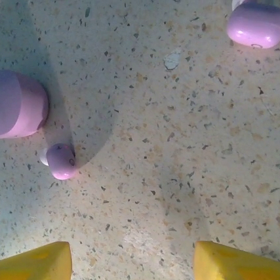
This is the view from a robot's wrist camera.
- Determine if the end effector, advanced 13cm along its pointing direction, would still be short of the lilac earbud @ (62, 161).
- no
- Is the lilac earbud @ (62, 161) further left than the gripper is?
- yes
